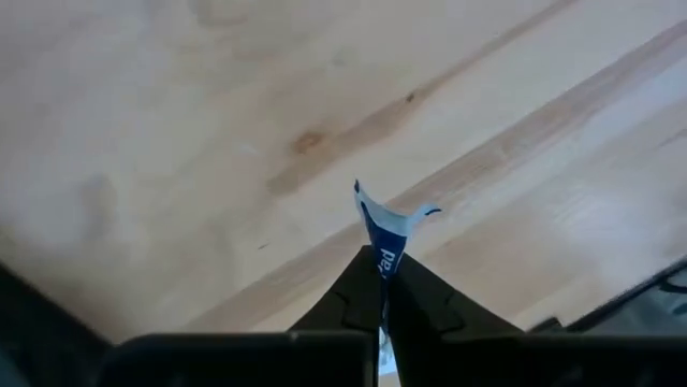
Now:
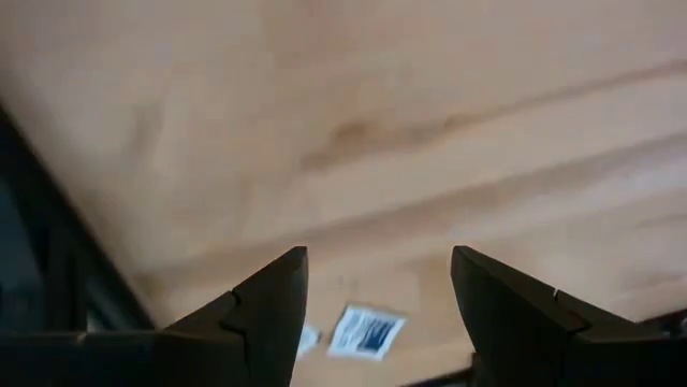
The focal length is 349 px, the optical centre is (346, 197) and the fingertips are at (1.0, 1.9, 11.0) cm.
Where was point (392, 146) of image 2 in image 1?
[359, 142]
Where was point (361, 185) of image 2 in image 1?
[341, 193]
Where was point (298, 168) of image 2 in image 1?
[267, 194]
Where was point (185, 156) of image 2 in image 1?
[146, 218]
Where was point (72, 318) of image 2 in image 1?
out of view
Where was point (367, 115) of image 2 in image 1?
[321, 117]
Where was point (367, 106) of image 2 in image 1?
[318, 108]
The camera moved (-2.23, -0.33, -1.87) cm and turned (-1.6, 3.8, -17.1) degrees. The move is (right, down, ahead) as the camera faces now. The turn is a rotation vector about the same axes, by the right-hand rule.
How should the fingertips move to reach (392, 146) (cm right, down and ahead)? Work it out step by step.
In image 1: (359, 142)
Lens distortion: small
With the camera's turn undone = (359, 142) rotated by (1.6, -3.8, 17.1) degrees = (353, 135)
Shift in x = 353 - 392 = -39 px
Pixels from centre = 353 - 346 = 7 px
Depth = (focal length · move right - pixels from centre · move ahead) / shift = (349 · (-2.23) - 7 · (-1.87)) / (-39) = (-778.27 - (-13.09)) / (-39) = -765.18 / (-39) = 19.6 cm
Right of the camera = (x - centre x) · depth / focal length = (392 - 346) · 19.6 / 349 = 2.6 cm
Down from the camera = (y - centre y) · depth / focal length = (146 - 197) · 19.6 / 349 = -2.9 cm
Offset = (right, down, depth) - fingertips = (2.6, -2.9, 19.6) - (1.0, 1.9, 11.0) = (1.6, -4.8, 8.6) cm
Between the fingers? no
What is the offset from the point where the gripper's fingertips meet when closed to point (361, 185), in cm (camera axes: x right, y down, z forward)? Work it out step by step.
In image 1: (341, 193)
Lens distortion: small
With the camera's turn undone = (341, 193) rotated by (1.6, -3.8, 17.1) degrees = (321, 179)
Shift in x = 321 - 361 = -40 px
Pixels from centre = 321 - 346 = -25 px
Depth = (focal length · move right - pixels from centre · move ahead) / shift = (349 · (-2.23) - (-25) · (-1.87)) / (-40) = (-778.27 - 46.75) / (-40) = -825.02 / (-40) = 20.6 cm
Right of the camera = (x - centre x) · depth / focal length = (361 - 346) · 20.6 / 349 = 0.9 cm
Down from the camera = (y - centre y) · depth / focal length = (185 - 197) · 20.6 / 349 = -0.7 cm
Offset = (right, down, depth) - fingertips = (0.9, -0.7, 20.6) - (1.0, 1.9, 11.0) = (-0.1, -2.6, 9.6) cm
Between the fingers? no
